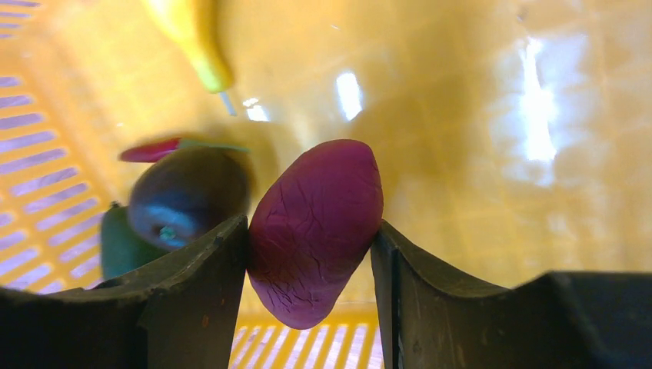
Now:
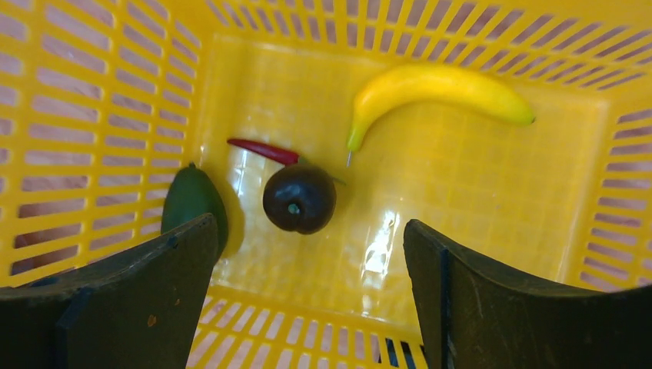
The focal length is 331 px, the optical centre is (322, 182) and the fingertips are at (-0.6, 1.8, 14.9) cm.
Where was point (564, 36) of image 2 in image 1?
out of view
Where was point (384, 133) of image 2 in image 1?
[243, 27]
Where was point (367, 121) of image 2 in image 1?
[194, 39]
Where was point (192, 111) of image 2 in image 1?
[73, 154]
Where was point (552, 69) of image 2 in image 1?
out of view
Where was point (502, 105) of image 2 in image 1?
out of view
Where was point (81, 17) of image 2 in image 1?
out of view
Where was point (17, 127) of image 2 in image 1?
out of view
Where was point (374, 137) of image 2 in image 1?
[237, 47]
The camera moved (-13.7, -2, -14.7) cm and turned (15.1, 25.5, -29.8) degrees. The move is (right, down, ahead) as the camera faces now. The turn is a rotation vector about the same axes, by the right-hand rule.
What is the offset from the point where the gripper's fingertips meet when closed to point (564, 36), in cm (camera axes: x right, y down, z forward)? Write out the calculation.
In image 1: out of view, so can't triangulate
Depth ≈ 22.6 cm
Right of the camera ≈ 16.8 cm
Down from the camera ≈ -10.1 cm
Offset = (right, down, depth) - fingertips = (16.8, -10.1, 22.6) - (-0.6, 1.8, 14.9) = (17.4, -11.9, 7.7) cm
Is that point where the fingertips would close? no
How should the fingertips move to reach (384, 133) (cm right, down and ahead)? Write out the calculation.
In image 1: (243, 27)
Lens distortion: small
With the camera's turn undone = (243, 27) rotated by (-15.1, -25.5, 29.8) degrees = (162, 47)
Parallax in x = 162 - 384 = -222 px
Pixels from centre = 162 - 322 = -160 px
Depth = (focal length · move right - pixels from centre · move ahead) / parallax = (331 · (-13.7) - (-160) · (-14.7)) / (-222) = (-4534.7 - 2352) / (-222) = -6886.7 / (-222) = 31.0 cm
Right of the camera = (x - centre x) · depth / focal length = (384 - 322) · 31.0 / 331 = 5.8 cm
Down from the camera = (y - centre y) · depth / focal length = (133 - 182) · 31.0 / 331 = -4.6 cm
Offset = (right, down, depth) - fingertips = (5.8, -4.6, 31.0) - (-0.6, 1.8, 14.9) = (6.4, -6.4, 16.1) cm
Is that point where the fingertips would close? no
